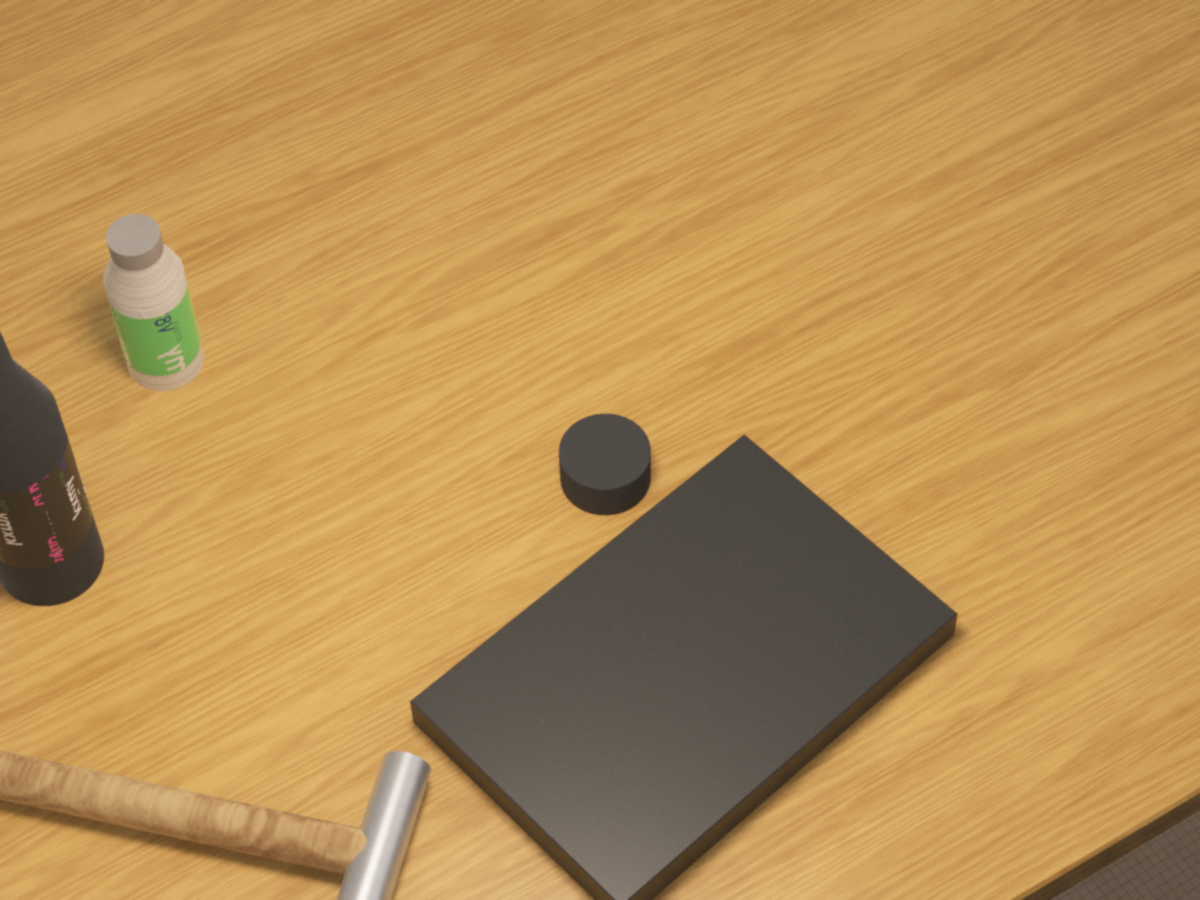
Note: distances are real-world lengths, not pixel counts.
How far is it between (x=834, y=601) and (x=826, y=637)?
2.3cm

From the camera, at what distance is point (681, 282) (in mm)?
1588

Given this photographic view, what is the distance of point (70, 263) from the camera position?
5.265 ft

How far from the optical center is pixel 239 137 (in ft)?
5.444

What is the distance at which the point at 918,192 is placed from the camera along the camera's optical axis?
63.92 inches

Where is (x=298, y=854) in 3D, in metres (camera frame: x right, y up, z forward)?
(-0.155, -0.208, 1.358)

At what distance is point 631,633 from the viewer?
1422 millimetres

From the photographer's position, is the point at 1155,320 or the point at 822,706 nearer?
the point at 822,706

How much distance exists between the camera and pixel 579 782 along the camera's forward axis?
137.2 centimetres

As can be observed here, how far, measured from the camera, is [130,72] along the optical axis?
1.692 m

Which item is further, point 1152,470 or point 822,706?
point 1152,470

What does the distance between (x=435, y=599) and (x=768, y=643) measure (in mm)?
189

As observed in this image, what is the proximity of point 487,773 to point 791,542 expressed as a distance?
0.216 m

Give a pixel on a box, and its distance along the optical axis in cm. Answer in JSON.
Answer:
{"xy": [682, 674], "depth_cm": 140.7}

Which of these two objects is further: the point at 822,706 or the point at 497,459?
the point at 497,459

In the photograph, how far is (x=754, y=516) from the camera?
4.798 ft

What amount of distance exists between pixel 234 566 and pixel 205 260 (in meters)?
0.222

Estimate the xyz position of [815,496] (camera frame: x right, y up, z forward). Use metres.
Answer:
(0.120, -0.026, 1.469)
